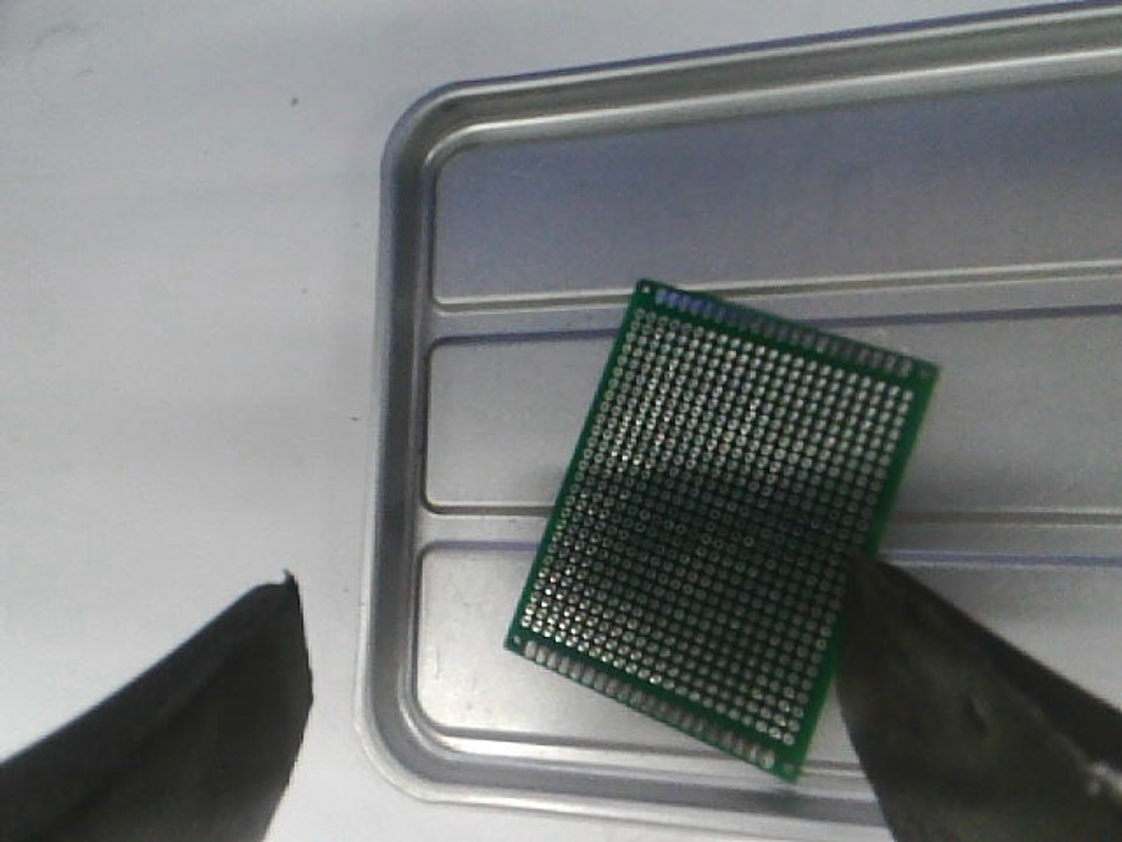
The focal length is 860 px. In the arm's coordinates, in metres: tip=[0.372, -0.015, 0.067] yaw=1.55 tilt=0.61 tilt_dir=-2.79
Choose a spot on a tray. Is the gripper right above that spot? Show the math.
Tray: pixel (407, 437)
Going straight down, the gripper lands at: (645, 619)
Error right in the picture ≈ -0.051 m
Error up in the picture ≈ 0.039 m
Picture right, in the arm's axes = (cos(yaw), sin(yaw)) = (cos(1.55), sin(1.55)) = (0.021, 1.000)
Picture up, in the arm's axes = (-sin(yaw), cos(yaw)) = (-1.000, 0.021)
Move = error right × picture right + error up × picture up = -0.051 × (0.021, 1.000) + 0.039 × (-1.000, 0.021) = (-0.040, -0.050) m
Target = tip + move = (0.372, -0.015) + (-0.040, -0.050) = (0.332, -0.065) m
Distance to move = √((-0.040)² + (-0.050)²) = 0.064 m
Lined up (within 0.02 m)? 0.064 ≥ 0.02, so no
